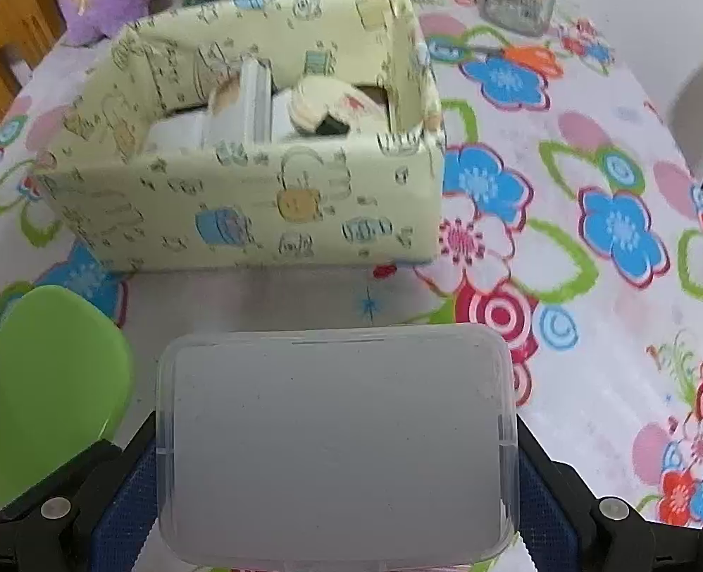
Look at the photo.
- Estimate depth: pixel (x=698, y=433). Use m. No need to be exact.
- about 0.20 m
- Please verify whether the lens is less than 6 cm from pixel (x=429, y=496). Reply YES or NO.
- NO
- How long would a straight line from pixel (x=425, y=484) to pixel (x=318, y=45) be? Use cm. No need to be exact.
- about 27 cm
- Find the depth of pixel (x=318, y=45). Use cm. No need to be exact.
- about 26 cm
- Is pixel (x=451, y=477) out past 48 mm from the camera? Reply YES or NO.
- YES
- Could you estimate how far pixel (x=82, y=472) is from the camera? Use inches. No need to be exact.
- about 3 in
